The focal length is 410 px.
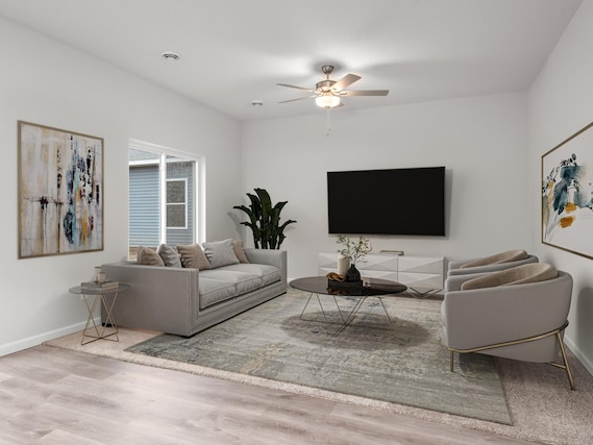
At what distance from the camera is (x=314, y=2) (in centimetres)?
328

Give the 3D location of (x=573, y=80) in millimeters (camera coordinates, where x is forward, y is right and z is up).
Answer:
(3527, 2316, 1186)

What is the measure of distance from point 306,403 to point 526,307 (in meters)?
1.61

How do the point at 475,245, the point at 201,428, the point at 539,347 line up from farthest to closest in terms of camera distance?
the point at 475,245, the point at 539,347, the point at 201,428

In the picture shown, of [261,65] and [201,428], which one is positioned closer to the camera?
[201,428]

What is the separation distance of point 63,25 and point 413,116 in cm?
464

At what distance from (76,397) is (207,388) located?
82cm

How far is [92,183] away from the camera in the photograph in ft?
13.9

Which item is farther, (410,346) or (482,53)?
(482,53)

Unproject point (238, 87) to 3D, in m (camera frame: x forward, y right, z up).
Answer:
(5.32, -0.76, 1.75)

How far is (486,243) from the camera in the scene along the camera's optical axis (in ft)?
19.3

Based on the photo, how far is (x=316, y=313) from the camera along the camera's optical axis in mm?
4770

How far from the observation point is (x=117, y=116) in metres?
4.56

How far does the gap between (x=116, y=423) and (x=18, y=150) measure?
2544mm

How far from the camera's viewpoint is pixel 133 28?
3.65 meters

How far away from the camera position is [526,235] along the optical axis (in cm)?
569

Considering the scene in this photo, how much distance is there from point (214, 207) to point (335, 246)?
2038 millimetres

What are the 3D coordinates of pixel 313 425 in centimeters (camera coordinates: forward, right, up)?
(229, 9, -113)

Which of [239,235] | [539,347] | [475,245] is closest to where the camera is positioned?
[539,347]

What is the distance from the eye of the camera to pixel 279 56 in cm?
432

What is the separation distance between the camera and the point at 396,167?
249 inches

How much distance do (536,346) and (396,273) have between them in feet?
10.1

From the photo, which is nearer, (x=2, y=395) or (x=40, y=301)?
(x=2, y=395)
